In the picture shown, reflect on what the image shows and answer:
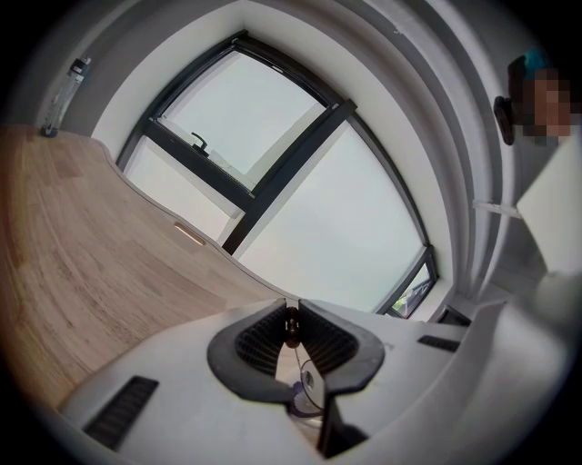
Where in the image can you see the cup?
(307, 392)

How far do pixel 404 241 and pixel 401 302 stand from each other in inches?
47.03

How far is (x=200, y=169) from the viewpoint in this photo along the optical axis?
2.053 ft

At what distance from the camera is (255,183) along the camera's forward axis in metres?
0.735

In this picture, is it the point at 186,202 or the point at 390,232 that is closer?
the point at 186,202

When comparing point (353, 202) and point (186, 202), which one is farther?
point (353, 202)

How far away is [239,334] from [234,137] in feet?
2.947

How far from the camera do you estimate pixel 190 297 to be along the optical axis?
207mm

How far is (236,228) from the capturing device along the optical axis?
0.698m

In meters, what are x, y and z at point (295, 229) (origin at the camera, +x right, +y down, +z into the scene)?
(0.029, -0.019, 0.877)

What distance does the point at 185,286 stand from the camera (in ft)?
0.717

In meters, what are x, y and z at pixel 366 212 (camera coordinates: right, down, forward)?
(0.571, -0.147, 0.958)

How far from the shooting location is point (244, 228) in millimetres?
706

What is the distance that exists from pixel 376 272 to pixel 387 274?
19.3cm

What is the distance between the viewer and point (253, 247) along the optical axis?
853mm

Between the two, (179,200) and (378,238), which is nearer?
(179,200)

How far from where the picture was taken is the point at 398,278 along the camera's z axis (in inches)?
49.85

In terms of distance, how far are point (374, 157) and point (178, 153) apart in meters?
1.283
